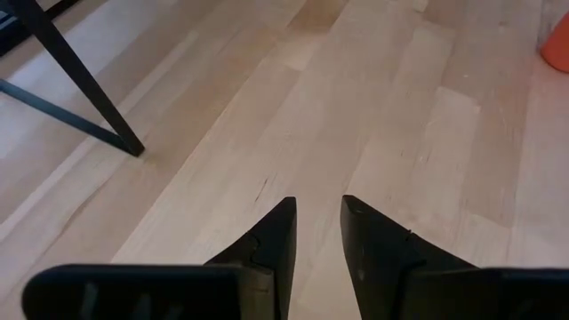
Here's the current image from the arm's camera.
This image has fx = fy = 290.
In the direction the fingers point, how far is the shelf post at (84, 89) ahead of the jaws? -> ~3.5in
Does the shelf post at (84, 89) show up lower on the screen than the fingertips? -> no
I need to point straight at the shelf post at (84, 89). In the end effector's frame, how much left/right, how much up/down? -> left 5.5in / up 1.5in
